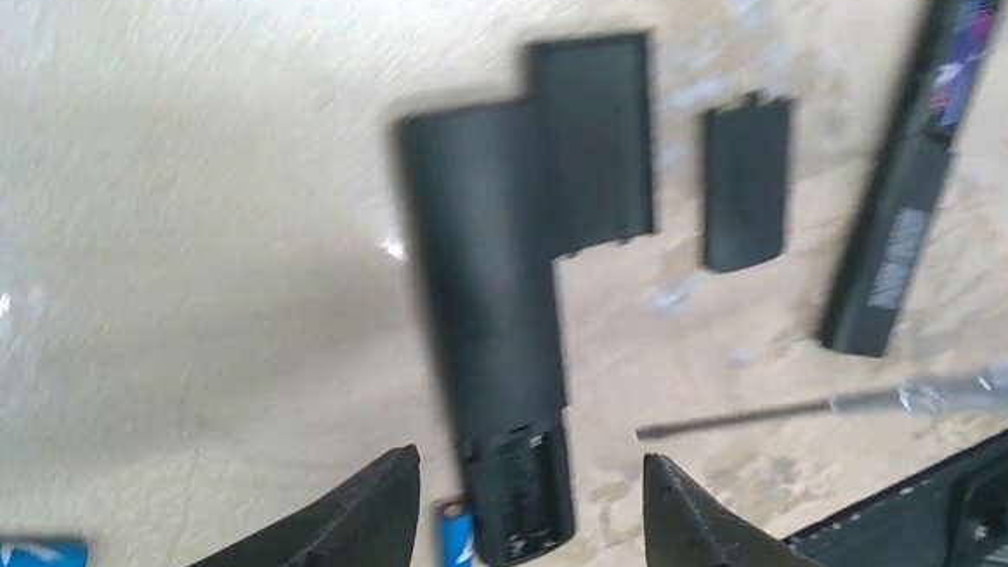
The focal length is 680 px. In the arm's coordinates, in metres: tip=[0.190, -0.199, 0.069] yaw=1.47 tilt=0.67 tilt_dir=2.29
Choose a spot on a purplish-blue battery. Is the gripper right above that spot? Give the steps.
Purplish-blue battery: pixel (457, 521)
Spot straight below the gripper: (437, 372)
Error right in the image: about 0.003 m
Error up in the image: about -0.051 m
Image right, in the arm's axes = (cos(yaw), sin(yaw)) = (cos(1.47), sin(1.47)) = (0.101, 0.995)
Image up, in the arm's axes = (-sin(yaw), cos(yaw)) = (-0.995, 0.101)
Move = error right * image right + error up * image up = 0.003 * (0.101, 0.995) + (-0.051) * (-0.995, 0.101) = (0.051, -0.002) m
Goal = tip + move = (0.190, -0.199) + (0.051, -0.002) = (0.241, -0.201) m
Length of the move = sqrt(0.051^2 + (-0.002)^2) = 0.051 m
Lined up (within 0.02 m)? 0.051 >= 0.02, so no
